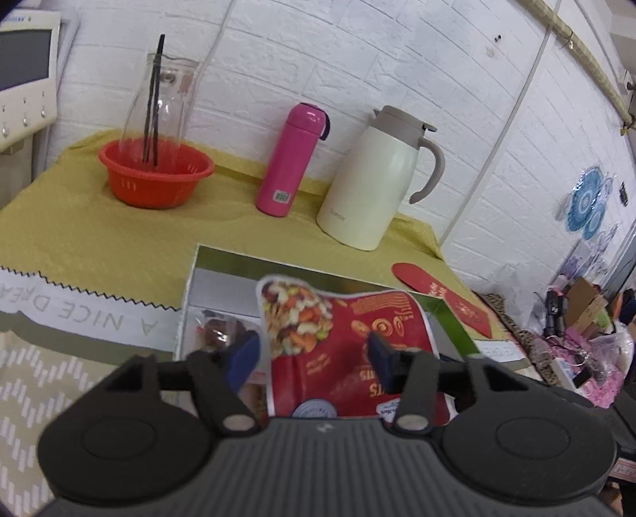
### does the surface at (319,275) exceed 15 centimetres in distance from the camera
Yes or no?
Yes

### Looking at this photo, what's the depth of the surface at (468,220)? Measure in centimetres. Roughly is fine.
About 74 centimetres

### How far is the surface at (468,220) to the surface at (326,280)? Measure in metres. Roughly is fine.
About 0.62 metres

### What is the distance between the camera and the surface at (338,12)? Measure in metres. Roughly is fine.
About 0.38 metres

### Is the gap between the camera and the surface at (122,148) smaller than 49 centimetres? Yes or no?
Yes

